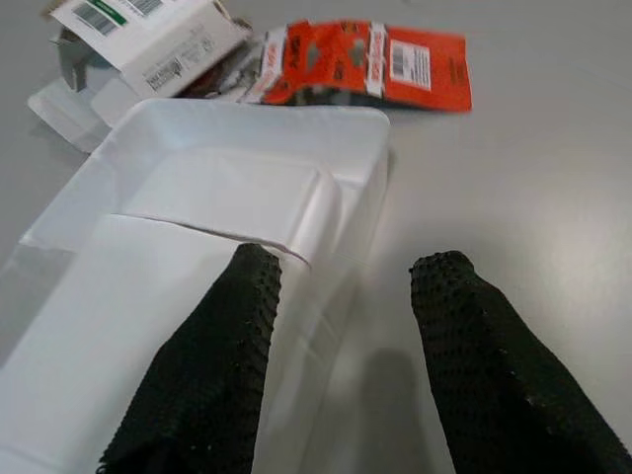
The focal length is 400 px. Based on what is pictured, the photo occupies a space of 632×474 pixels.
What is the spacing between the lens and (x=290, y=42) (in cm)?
20.3

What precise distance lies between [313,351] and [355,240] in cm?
3.8

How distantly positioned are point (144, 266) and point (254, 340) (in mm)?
70

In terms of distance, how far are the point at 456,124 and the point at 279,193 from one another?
0.271ft

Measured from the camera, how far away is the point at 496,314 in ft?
0.230

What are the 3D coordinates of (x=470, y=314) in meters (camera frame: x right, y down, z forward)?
(0.028, 0.015, 0.072)

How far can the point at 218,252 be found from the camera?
0.402 ft

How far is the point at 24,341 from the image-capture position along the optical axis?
111 millimetres

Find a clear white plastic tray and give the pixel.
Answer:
(189,226)

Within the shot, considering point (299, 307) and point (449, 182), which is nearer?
point (299, 307)

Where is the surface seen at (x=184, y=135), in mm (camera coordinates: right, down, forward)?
(-51, -37, 158)

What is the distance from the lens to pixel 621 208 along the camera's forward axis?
0.416 ft

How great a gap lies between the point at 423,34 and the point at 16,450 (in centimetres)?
22.0

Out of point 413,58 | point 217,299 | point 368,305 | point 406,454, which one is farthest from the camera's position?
point 413,58

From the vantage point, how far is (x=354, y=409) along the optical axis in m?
0.109

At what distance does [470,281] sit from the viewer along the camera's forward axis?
8.0 centimetres

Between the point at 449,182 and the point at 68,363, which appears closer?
the point at 68,363

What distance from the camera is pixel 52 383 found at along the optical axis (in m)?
0.102
